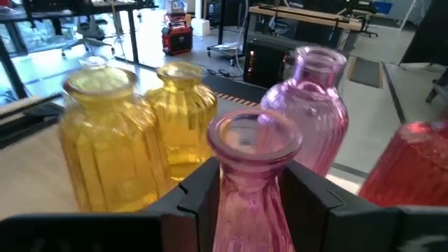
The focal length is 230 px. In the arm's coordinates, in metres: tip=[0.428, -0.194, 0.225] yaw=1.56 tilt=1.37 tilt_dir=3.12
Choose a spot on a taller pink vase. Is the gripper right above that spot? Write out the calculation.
Taller pink vase: at (318, 105)
Going straight down, the gripper lands at: (251, 165)
Error right in the picture ≈ 0.043 m
Error up in the picture ≈ 0.040 m
Picture right, in the arm's axes = (cos(yaw), sin(yaw)) = (cos(1.56), sin(1.56)) = (0.011, 1.000)
Picture up, in the arm's axes = (-sin(yaw), cos(yaw)) = (-1.000, 0.011)
Move = error right × picture right + error up × picture up = 0.043 × (0.011, 1.000) + 0.040 × (-1.000, 0.011) = (-0.040, 0.043) m
Target = tip + move = (0.428, -0.194) + (-0.040, 0.043) = (0.388, -0.151) m
Distance to move = √((-0.040)² + 0.043²) = 0.059 m
Lined up (within 0.02 m)? 0.059 ≥ 0.02, so no
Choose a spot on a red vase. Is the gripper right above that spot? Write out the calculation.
Red vase: at (413, 168)
Going straight down, the gripper lands at: (251, 165)
Error right in the picture ≈ 0.103 m
Error up in the picture ≈ 0.020 m
Picture right, in the arm's axes = (cos(yaw), sin(yaw)) = (cos(1.56), sin(1.56)) = (0.011, 1.000)
Picture up, in the arm's axes = (-sin(yaw), cos(yaw)) = (-1.000, 0.011)
Move = error right × picture right + error up × picture up = 0.103 × (0.011, 1.000) + 0.020 × (-1.000, 0.011) = (-0.019, 0.103) m
Target = tip + move = (0.428, -0.194) + (-0.019, 0.103) = (0.409, -0.091) m
Distance to move = √((-0.019)² + 0.103²) = 0.105 m
Lined up (within 0.02 m)? 0.105 ≥ 0.02, so no
